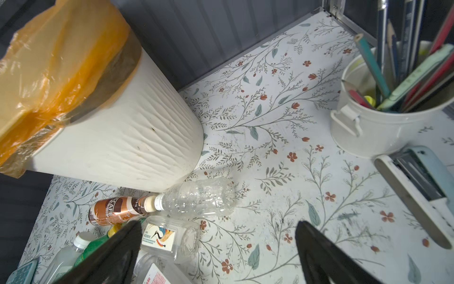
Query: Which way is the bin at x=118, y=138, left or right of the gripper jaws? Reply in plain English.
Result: In this image, the bin at x=118, y=138 sits on the gripper's left.
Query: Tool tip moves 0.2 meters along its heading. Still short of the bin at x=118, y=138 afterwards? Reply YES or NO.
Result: NO
